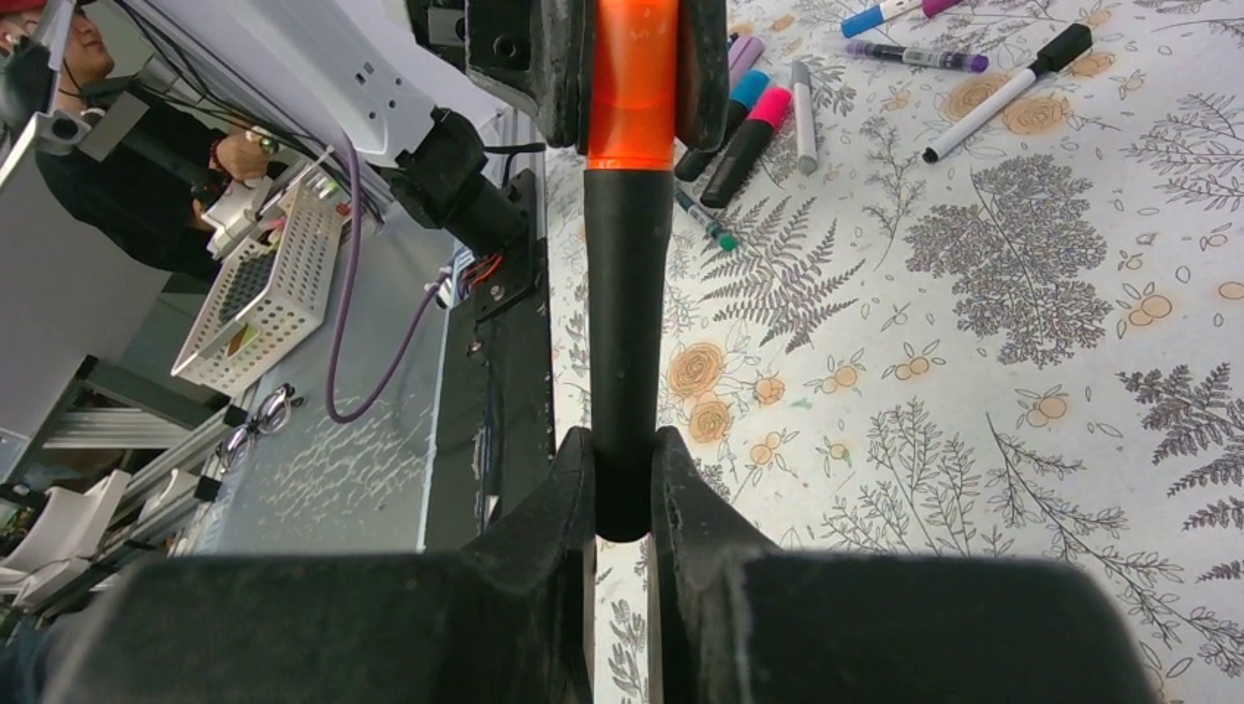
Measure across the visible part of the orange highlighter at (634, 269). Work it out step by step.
Physical size ≈ 1.4 cm
Edge pixels: (589, 268), (663, 271)
Size in the image = sqrt((663 - 589)^2 + (271 - 268)^2) = 74 px
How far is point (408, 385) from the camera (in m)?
0.61
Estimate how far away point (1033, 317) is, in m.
0.29
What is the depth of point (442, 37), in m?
0.30
